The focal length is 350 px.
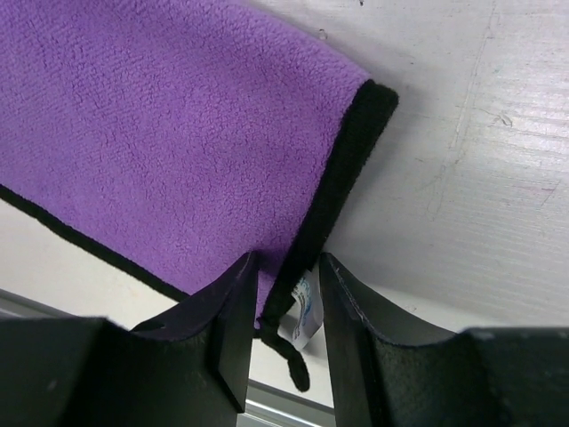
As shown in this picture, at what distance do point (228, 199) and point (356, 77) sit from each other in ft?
0.233

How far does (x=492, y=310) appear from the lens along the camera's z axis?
0.135m

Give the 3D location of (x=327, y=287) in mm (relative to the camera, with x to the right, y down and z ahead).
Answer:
(12, 23, 117)

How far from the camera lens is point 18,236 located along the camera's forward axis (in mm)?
233

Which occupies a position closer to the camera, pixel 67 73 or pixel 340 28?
pixel 340 28

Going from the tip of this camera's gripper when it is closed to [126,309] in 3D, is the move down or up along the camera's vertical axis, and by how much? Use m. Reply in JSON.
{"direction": "down", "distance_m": 0.042}

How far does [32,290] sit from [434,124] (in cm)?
30.7

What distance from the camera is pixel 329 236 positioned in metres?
0.144

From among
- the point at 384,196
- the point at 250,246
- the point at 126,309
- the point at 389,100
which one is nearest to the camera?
the point at 389,100

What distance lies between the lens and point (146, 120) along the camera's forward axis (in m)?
0.140

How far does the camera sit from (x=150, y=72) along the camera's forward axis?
0.129 m

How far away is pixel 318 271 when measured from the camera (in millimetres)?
149

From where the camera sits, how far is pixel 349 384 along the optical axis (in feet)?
0.246

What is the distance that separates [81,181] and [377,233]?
14.7cm

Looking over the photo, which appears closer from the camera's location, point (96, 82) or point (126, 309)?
point (96, 82)

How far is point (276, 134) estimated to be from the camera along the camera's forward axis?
0.405 ft

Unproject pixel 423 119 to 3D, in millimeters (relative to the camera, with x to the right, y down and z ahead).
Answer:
(41, -31, 108)

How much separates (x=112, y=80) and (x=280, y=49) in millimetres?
75

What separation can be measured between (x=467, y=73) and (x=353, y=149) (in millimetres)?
38

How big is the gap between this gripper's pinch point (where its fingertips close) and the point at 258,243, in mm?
15

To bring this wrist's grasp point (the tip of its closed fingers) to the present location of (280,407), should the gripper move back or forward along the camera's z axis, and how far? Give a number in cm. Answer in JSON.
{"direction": "forward", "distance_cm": 7.7}

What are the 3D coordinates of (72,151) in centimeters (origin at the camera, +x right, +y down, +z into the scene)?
(-10.4, -3.2, 16.4)

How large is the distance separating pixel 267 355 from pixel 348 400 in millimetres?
133

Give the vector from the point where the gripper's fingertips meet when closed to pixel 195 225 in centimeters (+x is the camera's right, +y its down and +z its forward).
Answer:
(-4.2, -1.5, 0.9)

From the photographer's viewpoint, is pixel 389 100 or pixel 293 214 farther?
pixel 293 214

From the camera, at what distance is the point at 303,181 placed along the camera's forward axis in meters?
0.126

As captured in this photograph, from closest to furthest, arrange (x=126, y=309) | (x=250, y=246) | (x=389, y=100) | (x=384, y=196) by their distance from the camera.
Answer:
1. (x=389, y=100)
2. (x=384, y=196)
3. (x=250, y=246)
4. (x=126, y=309)
